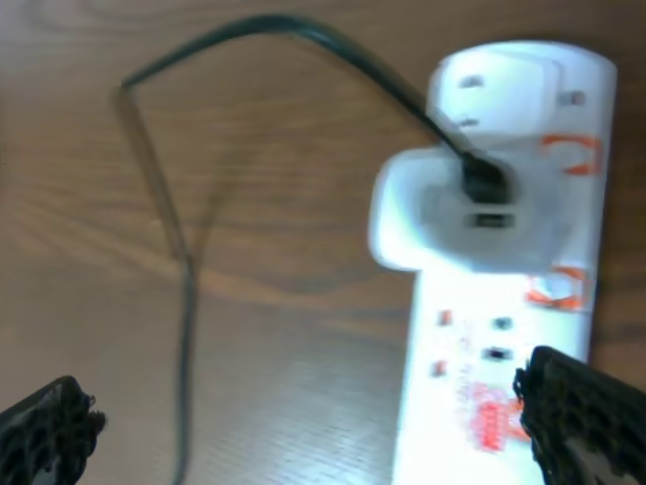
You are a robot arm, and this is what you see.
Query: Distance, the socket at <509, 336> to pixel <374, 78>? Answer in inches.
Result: 6.1 inches
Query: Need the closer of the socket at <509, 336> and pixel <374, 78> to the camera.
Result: the socket at <509, 336>
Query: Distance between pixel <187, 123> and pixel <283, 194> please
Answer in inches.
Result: 4.0 inches
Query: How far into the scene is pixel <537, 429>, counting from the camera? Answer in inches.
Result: 3.6 inches
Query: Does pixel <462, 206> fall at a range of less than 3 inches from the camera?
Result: nope
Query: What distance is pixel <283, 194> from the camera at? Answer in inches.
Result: 10.5 inches
